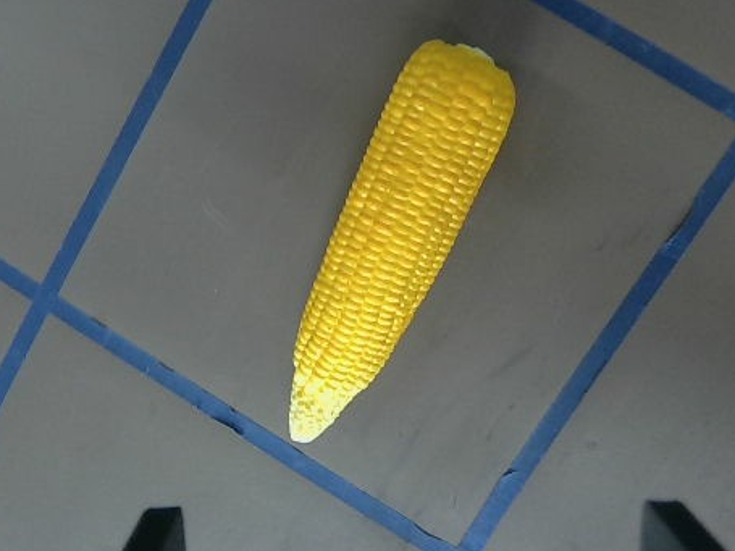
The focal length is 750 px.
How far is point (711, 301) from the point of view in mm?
331

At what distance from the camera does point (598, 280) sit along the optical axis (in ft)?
1.101

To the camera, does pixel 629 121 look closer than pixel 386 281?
No

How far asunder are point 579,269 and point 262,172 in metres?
0.151

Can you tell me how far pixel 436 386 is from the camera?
35.3 cm

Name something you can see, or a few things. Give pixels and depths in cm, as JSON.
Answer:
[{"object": "corn", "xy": [399, 233], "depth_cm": 29.7}]

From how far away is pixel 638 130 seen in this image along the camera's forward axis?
0.323 meters

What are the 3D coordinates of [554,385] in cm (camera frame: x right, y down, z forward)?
(8.6, 5.0, 34.5)

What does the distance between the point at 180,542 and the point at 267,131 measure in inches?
9.12

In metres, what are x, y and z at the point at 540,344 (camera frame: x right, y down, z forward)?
(0.079, 0.032, 0.343)

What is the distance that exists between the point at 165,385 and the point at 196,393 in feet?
0.052

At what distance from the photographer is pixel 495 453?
1.161ft

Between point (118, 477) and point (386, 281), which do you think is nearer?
point (386, 281)

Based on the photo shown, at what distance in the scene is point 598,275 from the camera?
13.20 inches

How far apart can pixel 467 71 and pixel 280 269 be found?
0.423 feet

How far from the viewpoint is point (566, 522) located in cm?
35.5

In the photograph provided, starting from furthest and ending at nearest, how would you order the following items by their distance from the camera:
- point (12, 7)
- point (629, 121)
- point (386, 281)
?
1. point (12, 7)
2. point (629, 121)
3. point (386, 281)

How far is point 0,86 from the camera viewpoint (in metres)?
0.354
